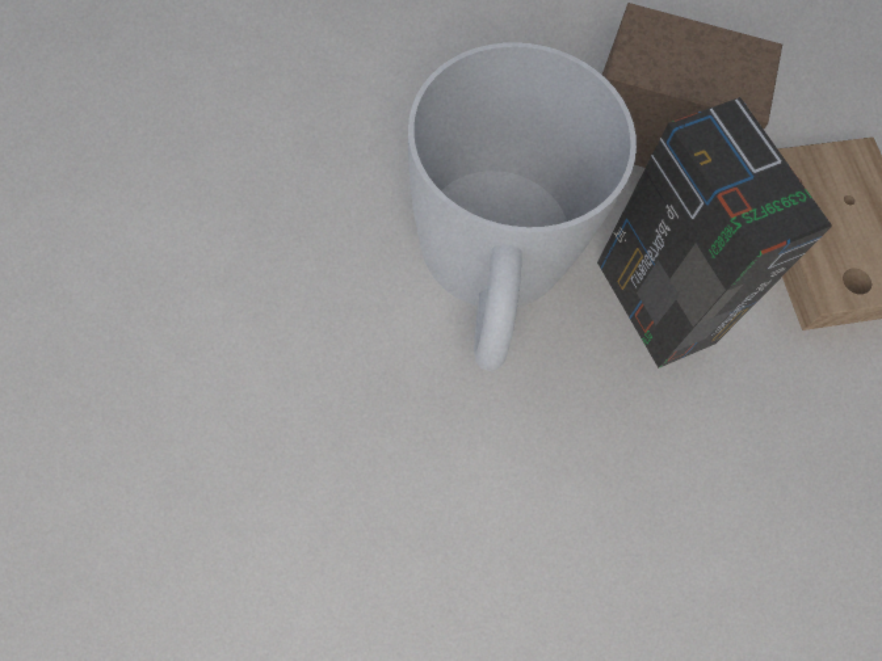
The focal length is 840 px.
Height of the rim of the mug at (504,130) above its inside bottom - 67 mm
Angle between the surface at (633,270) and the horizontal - 90 degrees
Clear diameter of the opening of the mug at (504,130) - 70 mm
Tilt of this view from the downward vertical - 23 degrees
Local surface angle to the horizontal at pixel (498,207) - 0 degrees
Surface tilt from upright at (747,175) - 90 degrees
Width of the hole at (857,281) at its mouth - 11 mm
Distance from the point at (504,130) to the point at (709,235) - 101 mm
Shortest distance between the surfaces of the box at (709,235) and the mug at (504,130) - 5 mm
